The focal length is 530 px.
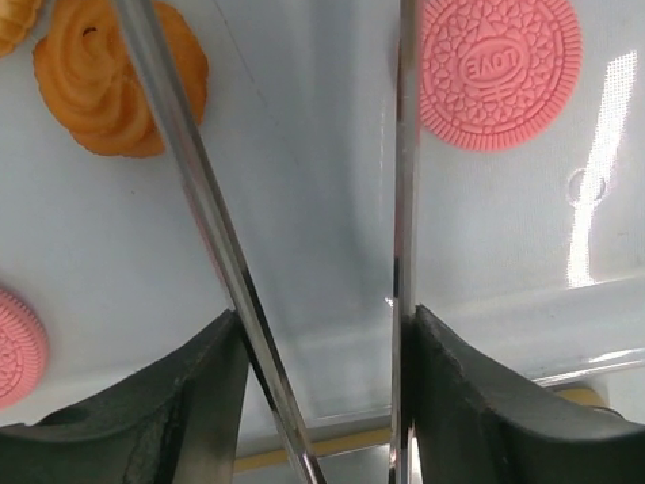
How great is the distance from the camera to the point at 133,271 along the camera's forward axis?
160 mm

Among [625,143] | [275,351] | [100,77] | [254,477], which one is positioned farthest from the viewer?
[254,477]

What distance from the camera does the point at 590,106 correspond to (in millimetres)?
142

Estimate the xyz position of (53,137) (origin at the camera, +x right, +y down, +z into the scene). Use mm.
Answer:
(-73, -28, 145)

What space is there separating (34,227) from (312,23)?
0.321 ft

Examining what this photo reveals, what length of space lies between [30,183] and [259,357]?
0.267 ft

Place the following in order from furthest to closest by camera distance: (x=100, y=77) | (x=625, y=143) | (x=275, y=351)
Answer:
1. (x=275, y=351)
2. (x=625, y=143)
3. (x=100, y=77)

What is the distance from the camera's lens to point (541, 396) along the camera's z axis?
3.25 inches

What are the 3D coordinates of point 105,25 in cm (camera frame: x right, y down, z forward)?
(-5.0, -5.0, 12.2)

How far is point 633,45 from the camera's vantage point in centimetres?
13.6

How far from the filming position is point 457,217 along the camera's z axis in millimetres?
154

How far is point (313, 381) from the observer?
17.5 centimetres

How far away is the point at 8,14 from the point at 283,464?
157 mm

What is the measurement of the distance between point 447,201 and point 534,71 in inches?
1.60

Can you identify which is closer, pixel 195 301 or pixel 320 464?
pixel 195 301

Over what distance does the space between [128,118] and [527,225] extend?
0.114 metres

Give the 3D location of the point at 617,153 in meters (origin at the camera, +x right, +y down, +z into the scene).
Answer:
(0.083, -0.025, 0.147)

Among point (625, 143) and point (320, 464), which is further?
point (320, 464)

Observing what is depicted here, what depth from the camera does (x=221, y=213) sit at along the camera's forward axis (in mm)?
149

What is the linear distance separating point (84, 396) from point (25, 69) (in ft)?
0.340

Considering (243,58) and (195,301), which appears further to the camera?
(195,301)

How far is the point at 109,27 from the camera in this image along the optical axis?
0.122m

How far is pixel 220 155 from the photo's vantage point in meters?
0.147
